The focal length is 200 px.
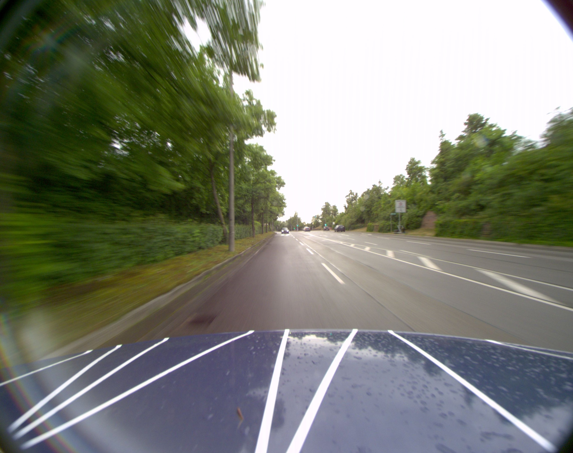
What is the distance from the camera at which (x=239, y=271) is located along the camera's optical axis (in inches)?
294

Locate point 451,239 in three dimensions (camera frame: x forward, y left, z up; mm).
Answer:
(16435, -13417, -863)

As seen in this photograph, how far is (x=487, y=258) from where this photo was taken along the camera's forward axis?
348 inches

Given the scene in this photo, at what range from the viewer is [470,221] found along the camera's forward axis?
50.6 feet

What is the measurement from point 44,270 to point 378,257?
11052 millimetres

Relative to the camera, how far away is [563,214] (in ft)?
33.1

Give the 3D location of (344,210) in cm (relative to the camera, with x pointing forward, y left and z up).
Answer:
(7160, -2032, 661)

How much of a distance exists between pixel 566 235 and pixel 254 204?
21.6 m

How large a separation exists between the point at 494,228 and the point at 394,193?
67.8 feet

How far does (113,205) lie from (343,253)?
12521 mm

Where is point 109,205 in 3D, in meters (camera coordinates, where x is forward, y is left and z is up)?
(9.49, 8.39, 1.12)

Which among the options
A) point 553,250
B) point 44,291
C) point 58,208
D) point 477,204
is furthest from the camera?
point 477,204

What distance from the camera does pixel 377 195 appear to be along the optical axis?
135 feet

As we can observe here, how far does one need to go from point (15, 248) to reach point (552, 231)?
60.8 ft

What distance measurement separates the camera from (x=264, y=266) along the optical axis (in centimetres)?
882

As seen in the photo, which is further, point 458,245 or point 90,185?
point 458,245

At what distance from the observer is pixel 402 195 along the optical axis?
2845 cm

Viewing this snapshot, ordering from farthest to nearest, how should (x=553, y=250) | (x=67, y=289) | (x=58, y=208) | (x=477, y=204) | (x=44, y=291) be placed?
(x=477, y=204), (x=553, y=250), (x=58, y=208), (x=67, y=289), (x=44, y=291)

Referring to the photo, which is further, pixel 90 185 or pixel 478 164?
pixel 478 164

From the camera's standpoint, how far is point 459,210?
1716 cm

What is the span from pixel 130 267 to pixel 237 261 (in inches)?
168

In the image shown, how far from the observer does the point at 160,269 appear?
6.01 meters
